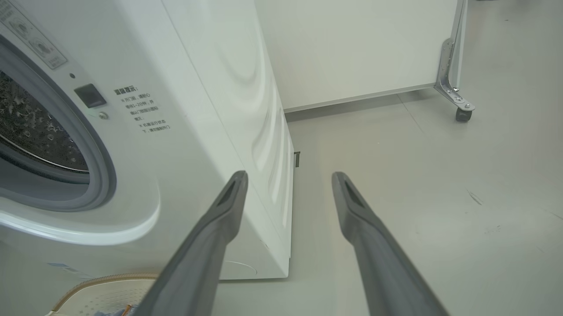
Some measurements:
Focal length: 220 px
further back: the caster @ <463, 116> or point <187, 41>: The caster @ <463, 116>.
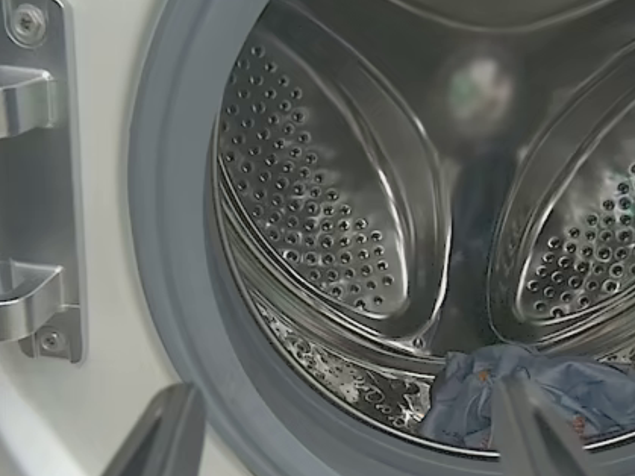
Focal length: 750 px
further back: point <250, 443> or the grey gasket @ <167, 197>: Point <250, 443>.
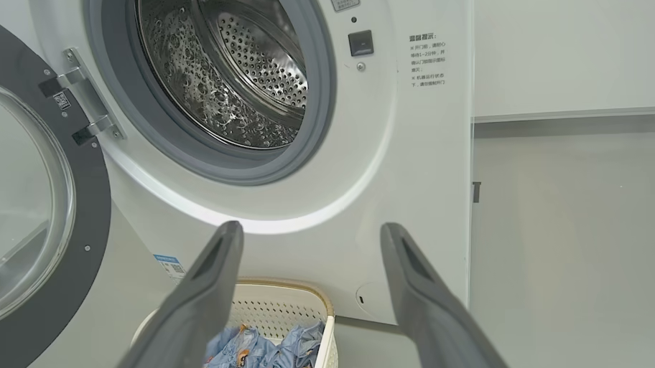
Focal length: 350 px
further back: point <549, 40> or the blue label @ <169, 265>: Point <549, 40>.
